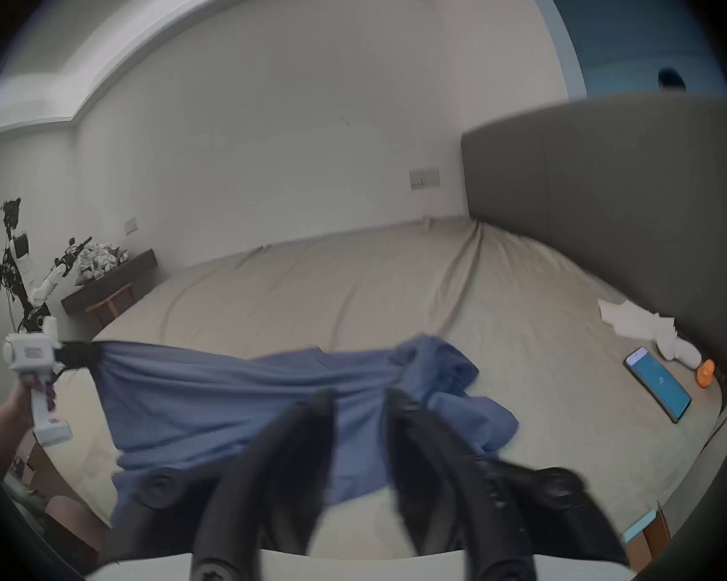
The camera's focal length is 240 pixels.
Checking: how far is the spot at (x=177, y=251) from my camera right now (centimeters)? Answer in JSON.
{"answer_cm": 140.2}

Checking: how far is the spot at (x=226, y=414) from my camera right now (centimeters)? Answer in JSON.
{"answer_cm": 29.1}

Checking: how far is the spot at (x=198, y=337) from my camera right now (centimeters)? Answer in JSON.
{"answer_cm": 56.9}

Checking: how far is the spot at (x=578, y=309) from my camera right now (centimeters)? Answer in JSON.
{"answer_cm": 38.2}

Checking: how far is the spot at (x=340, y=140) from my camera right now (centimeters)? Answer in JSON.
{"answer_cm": 116.8}

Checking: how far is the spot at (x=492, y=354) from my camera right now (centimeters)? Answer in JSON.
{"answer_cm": 35.5}

